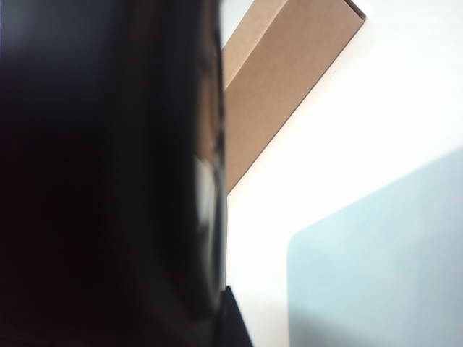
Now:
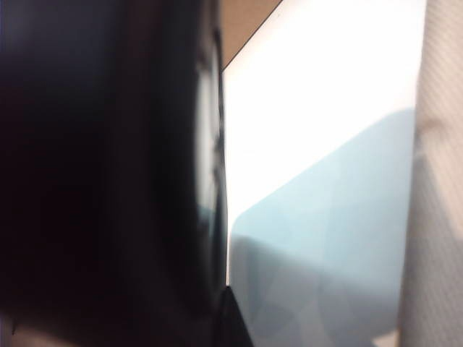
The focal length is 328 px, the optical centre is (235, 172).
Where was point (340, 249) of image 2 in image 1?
[435, 309]
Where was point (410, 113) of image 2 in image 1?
out of view
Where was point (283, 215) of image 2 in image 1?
[365, 271]
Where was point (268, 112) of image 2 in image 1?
[334, 165]
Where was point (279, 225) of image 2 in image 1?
[362, 282]
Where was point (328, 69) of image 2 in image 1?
[394, 121]
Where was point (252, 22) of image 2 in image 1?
[308, 79]
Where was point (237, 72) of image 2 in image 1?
[296, 126]
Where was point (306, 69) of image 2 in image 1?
[370, 122]
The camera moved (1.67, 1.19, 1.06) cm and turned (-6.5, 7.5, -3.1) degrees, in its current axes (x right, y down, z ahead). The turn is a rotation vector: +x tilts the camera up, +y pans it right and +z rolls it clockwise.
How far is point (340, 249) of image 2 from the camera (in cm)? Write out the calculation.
Match in image 1: (435, 309)
Lens distortion: small
Without the rotation = (435, 309) rotated by (6.5, -7.5, 3.1) degrees = (368, 268)
Disparity in x = 368 - 340 = 28 px
Pixels from centre = 368 - 235 = 133 px
Depth = (focal length · move right - pixels from centre · move ahead) / disparity = (328 · 1.67 - 133 · 1.06) / 28 = (547.76 - 140.98) / 28 = 406.78 / 28 = 14.5 cm
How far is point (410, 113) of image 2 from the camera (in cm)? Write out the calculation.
Match in image 1: out of view, so can't triangulate
Depth by eye ≈ 14.8 cm
